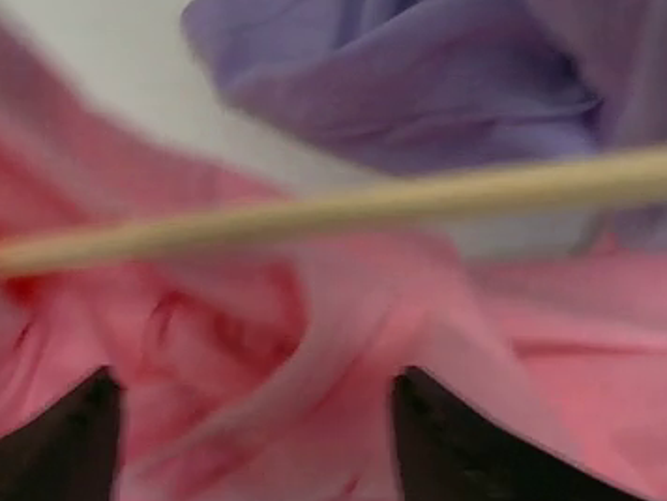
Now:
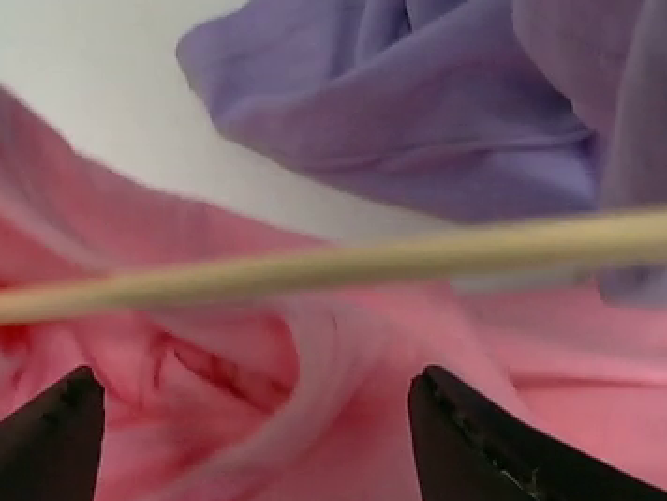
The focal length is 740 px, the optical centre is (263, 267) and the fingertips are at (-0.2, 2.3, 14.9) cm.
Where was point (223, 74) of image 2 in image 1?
[228, 43]
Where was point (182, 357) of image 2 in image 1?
[188, 315]
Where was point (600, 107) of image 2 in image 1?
[612, 67]
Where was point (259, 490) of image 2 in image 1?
[262, 448]
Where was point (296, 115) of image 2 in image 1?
[302, 84]
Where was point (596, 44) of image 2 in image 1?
[612, 2]
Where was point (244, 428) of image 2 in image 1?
[247, 386]
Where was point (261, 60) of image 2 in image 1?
[266, 30]
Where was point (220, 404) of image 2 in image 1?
[224, 362]
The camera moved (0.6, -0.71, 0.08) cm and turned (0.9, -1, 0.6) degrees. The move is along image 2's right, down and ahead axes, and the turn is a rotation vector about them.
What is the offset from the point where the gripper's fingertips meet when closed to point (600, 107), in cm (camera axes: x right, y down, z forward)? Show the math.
In image 1: (612, 67)
Lens distortion: small
Without the rotation = (612, 67) rotated by (-0.9, 1, -0.6) degrees = (624, 74)
Shift in y = 74 - 107 = -33 px
Pixels from centre = 74 - 267 = -193 px
Depth = (focal length × move down - pixels from centre × move ahead) / shift = (740 × (-0.71) - (-193) × 0.08) / (-33) = (-525.4 - (-15.44)) / (-33) = -509.96 / (-33) = 15.5 cm
Right of the camera = (x - centre x) × depth / focal length = (600 - 263) × 15.5 / 740 = 7.1 cm
Down from the camera = (y - centre y) × depth / focal length = (107 - 267) × 15.5 / 740 = -3.4 cm
From the fingertips = (right, down, depth) - fingertips = (7.1, -3.4, 15.5) - (-0.2, 2.3, 14.9) = (7.3, -5.7, 0.6) cm
Would closing now pinch that exact spot? no
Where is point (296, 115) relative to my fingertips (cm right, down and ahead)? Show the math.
In image 1: (302, 84)
Lens distortion: small
Without the rotation = (302, 84) rotated by (-0.9, 1, -0.6) degrees = (313, 96)
Shift in y = 96 - 115 = -19 px
Pixels from centre = 96 - 267 = -171 px
Depth = (focal length × move down - pixels from centre × move ahead) / shift = (740 × (-0.71) - (-171) × 0.08) / (-19) = (-525.4 - (-13.68)) / (-19) = -511.72 / (-19) = 26.9 cm
Right of the camera = (x - centre x) × depth / focal length = (296 - 263) × 26.9 / 740 = 1.2 cm
Down from the camera = (y - centre y) × depth / focal length = (115 - 267) × 26.9 / 740 = -5.5 cm
From the fingertips = (right, down, depth) - fingertips = (1.2, -5.5, 26.9) - (-0.2, 2.3, 14.9) = (1.4, -7.8, 12.0) cm
Would closing now pinch that exact spot? no
